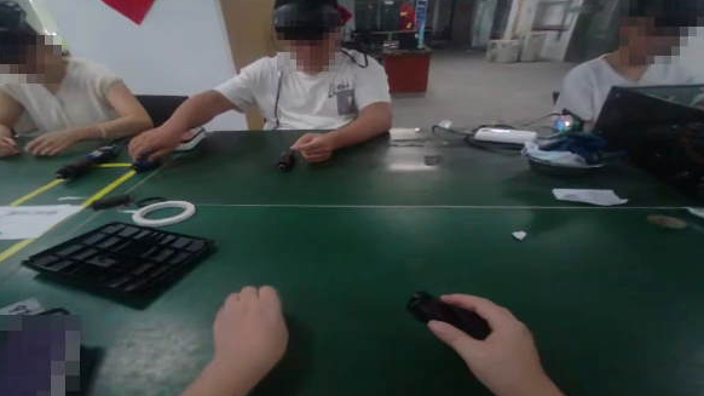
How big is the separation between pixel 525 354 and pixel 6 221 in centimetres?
93.8

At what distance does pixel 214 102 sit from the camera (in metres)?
1.159

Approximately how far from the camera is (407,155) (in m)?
1.014

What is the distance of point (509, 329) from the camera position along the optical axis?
34.2 centimetres

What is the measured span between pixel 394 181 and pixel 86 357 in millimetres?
674

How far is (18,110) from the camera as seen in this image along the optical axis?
1300 millimetres

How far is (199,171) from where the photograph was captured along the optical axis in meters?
0.940

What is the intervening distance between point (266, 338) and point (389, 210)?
424 millimetres

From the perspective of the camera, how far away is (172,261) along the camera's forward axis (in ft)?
1.781

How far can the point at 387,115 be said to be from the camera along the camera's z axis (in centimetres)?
113.5

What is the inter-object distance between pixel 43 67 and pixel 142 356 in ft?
4.127

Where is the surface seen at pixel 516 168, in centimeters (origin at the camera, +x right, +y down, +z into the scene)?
(37.0, -8.5, 89.0)

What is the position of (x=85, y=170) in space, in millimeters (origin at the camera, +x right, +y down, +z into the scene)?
(-694, -95, 936)

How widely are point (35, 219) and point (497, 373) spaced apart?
2.832ft

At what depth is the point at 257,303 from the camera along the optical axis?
1.286 feet

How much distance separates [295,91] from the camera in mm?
1258

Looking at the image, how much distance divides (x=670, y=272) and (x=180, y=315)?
673 millimetres

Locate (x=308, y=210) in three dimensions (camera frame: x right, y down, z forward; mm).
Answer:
(-83, 32, 706)
